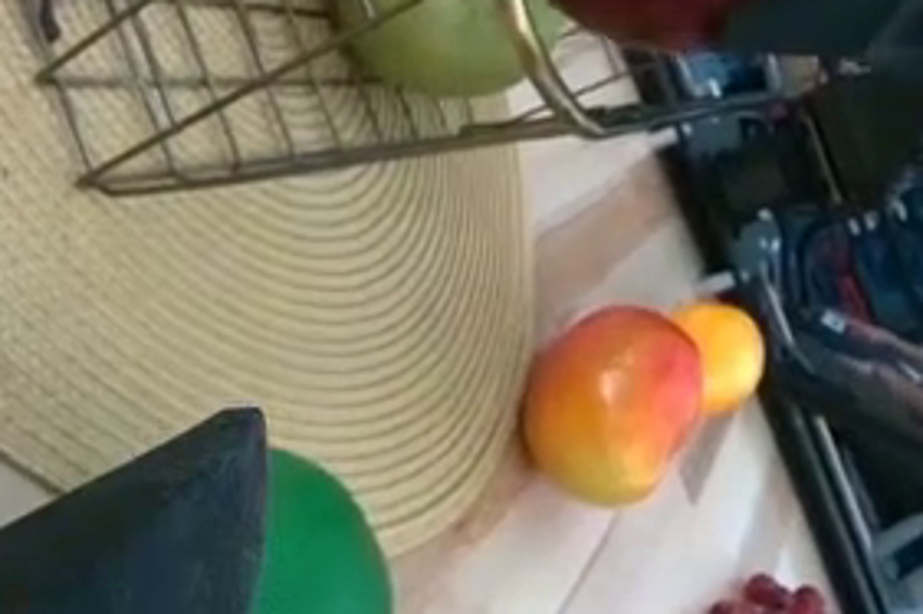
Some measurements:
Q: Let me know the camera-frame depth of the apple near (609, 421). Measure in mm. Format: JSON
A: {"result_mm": 389}
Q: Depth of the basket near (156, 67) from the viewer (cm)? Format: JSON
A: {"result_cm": 28.2}
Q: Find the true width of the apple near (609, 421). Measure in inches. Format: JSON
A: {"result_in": 2.6}
